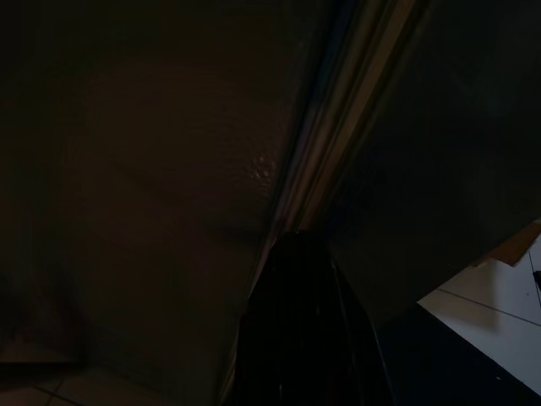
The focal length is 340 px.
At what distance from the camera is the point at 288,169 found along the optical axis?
3.43 inches

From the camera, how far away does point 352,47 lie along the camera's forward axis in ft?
0.21

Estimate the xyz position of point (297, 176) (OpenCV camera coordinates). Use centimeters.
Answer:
(0.7, -0.7, 8.8)

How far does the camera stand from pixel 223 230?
0.363 feet

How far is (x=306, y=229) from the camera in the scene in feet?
0.31

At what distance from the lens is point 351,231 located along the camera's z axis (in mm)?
104

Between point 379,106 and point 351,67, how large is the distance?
0.01 m

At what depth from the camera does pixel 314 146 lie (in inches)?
3.15

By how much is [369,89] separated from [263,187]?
0.124 ft

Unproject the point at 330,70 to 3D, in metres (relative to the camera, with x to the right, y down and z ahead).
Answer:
(0.012, -0.027, 0.068)

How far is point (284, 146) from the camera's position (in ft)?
0.27

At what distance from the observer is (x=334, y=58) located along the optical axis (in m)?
0.07

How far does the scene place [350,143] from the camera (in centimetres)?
7.8

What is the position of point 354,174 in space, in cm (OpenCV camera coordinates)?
(2.2, -0.8, 8.7)
